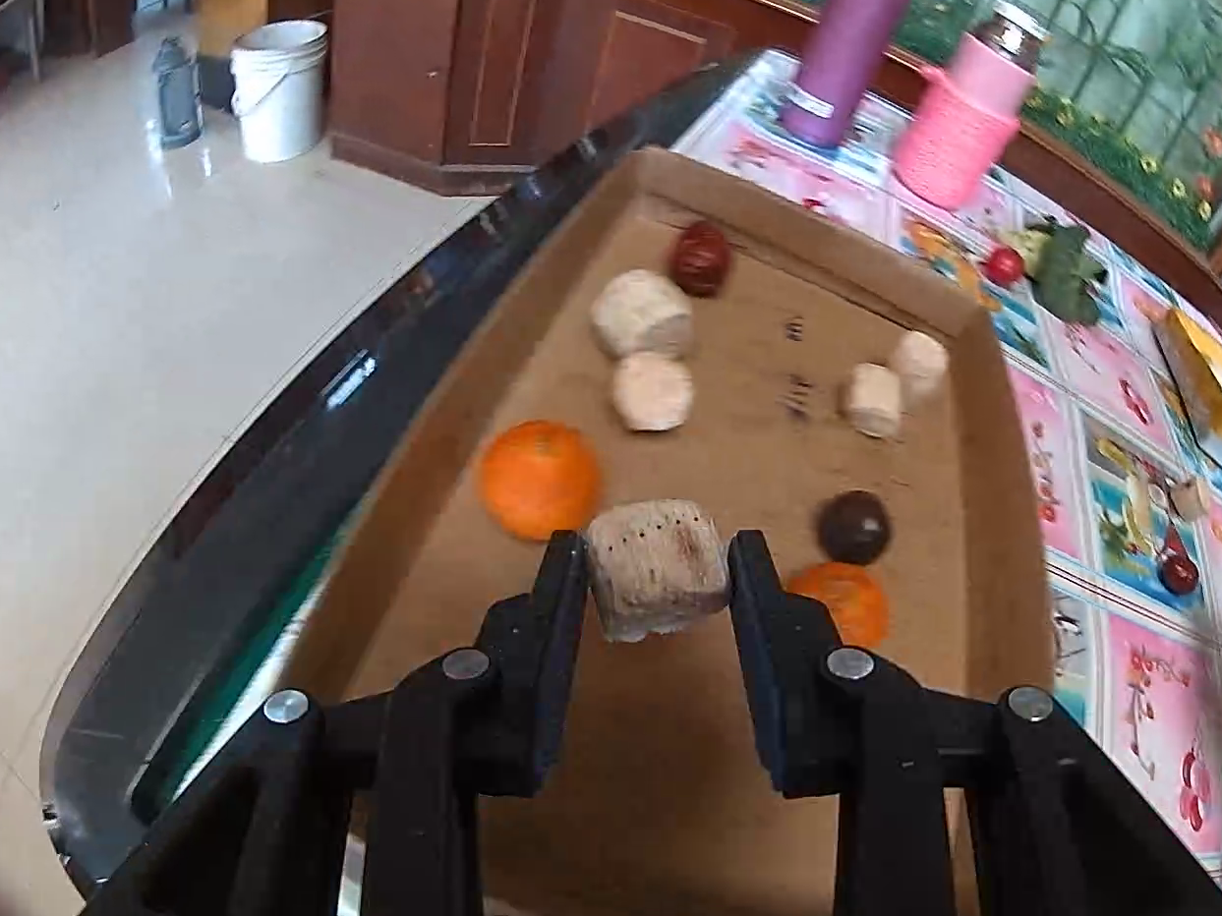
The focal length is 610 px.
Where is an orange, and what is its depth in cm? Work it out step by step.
Pixel: (538, 484)
Edges: (480, 498), (596, 461)
Size in the image = √((596 - 480)² + (498 - 461)²) = 122 px
True size ≈ 3.5 cm
Distance from the camera = focal length × true size / size in the image = 610 × 3.5 / 122 = 17.5 cm
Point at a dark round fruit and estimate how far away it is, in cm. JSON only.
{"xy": [854, 524], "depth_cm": 19.0}
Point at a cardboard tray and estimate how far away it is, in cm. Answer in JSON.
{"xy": [658, 838], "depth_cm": 12.9}
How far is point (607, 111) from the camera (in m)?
1.393
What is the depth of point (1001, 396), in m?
0.250
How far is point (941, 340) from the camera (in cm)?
30.9
